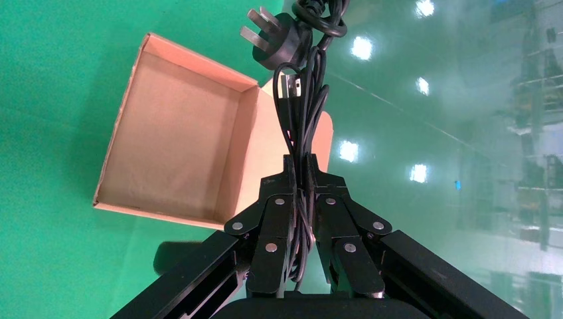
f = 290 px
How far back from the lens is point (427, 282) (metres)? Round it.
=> Approximately 0.08m.
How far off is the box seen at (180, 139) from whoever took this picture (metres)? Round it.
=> It's roughly 0.43m from the lens.
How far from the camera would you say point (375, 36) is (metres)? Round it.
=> It's about 0.70m away.
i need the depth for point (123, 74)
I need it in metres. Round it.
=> The depth is 0.40m.
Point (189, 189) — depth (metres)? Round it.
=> Somewhere near 0.43m.
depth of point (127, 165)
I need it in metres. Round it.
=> Roughly 0.39m.
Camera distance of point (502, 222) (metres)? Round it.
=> 1.05m.
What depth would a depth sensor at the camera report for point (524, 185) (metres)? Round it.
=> Estimated at 1.20m.
